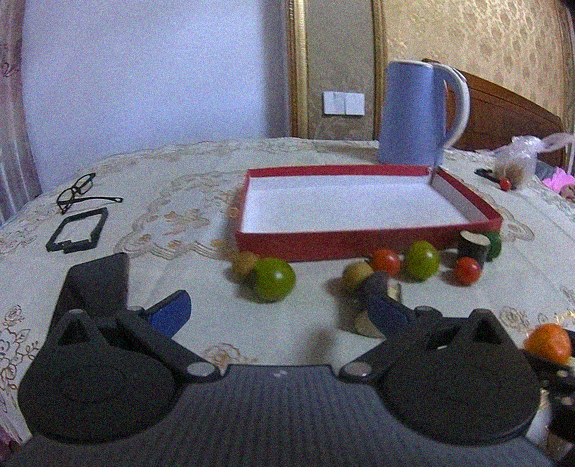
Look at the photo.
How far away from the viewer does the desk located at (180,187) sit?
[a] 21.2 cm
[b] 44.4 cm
[b]
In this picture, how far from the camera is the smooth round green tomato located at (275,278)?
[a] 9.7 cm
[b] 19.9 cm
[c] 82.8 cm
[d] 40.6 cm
[b]
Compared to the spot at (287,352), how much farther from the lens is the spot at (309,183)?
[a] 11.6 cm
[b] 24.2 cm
[b]
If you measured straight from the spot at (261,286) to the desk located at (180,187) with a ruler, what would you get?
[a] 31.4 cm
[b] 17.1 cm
[a]
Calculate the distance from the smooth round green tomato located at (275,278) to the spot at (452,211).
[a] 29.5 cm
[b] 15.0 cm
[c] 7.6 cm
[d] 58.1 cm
[a]
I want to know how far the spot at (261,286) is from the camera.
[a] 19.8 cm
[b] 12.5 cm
[a]
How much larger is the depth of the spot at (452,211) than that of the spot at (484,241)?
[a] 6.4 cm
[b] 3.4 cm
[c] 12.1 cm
[c]
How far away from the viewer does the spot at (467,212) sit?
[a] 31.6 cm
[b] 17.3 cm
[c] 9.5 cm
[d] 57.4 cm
[a]
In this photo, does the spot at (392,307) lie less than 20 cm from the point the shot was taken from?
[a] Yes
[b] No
[a]
